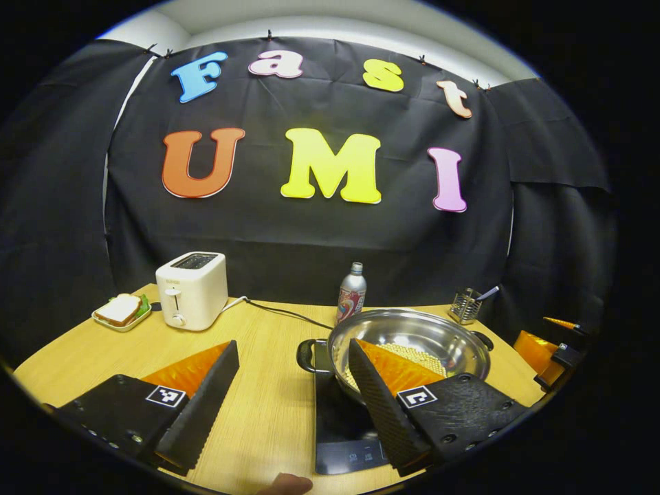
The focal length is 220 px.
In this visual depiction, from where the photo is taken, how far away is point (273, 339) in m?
0.438

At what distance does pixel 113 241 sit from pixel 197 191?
446mm

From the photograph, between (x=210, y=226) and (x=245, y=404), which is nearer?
(x=245, y=404)

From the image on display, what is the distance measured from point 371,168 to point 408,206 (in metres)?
0.204

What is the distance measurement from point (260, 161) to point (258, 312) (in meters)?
0.552

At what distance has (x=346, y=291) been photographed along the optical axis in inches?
19.42

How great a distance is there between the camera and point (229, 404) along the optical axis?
0.733ft

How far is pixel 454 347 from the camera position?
295 millimetres

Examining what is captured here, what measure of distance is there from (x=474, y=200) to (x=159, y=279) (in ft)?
3.542

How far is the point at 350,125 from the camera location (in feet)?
2.332

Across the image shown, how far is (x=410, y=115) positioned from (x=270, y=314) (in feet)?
3.214

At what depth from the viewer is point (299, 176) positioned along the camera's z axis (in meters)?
0.711

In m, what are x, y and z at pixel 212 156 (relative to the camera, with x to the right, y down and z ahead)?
(-0.396, -0.368, 0.627)

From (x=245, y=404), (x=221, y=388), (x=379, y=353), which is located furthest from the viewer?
(x=245, y=404)

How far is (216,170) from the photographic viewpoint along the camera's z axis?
0.640 m

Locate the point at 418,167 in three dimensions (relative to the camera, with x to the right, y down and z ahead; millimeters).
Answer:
(345, -342, 741)

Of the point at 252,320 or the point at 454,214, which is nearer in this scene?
the point at 252,320

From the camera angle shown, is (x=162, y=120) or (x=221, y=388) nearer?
(x=221, y=388)

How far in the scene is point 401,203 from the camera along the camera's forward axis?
75.5 centimetres

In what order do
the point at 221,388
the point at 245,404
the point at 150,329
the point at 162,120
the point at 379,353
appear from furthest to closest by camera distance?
the point at 162,120, the point at 150,329, the point at 245,404, the point at 379,353, the point at 221,388

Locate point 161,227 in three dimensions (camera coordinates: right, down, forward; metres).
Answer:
(-0.607, -0.086, 0.624)

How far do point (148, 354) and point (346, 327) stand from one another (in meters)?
0.395

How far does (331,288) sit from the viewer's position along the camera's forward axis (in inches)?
30.66
